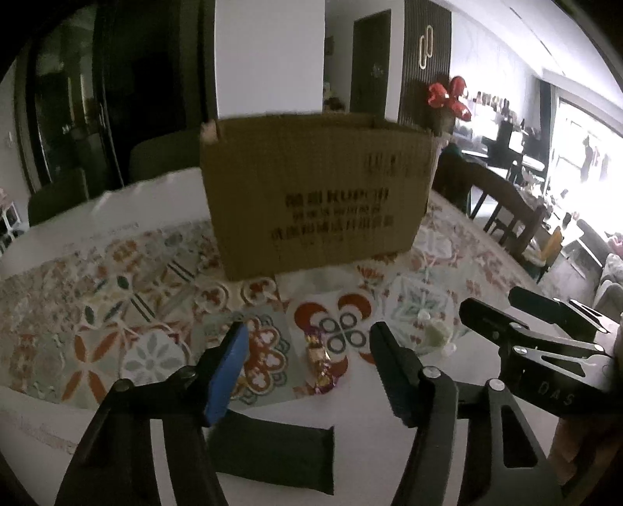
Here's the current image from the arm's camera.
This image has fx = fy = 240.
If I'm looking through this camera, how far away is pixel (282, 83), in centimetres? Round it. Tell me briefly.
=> The camera sees pixel (282, 83) at a depth of 102 centimetres.
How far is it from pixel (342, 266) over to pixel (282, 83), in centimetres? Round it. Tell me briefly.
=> Pixel (342, 266) and pixel (282, 83) are 125 centimetres apart.
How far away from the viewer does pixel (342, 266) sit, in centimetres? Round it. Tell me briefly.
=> From where the picture was taken, pixel (342, 266) is about 27 centimetres away.
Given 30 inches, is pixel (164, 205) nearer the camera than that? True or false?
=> true
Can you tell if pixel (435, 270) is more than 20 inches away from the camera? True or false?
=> false
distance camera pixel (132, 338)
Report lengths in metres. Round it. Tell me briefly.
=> Along the camera's viewing axis, pixel (132, 338) is 0.19 metres out.
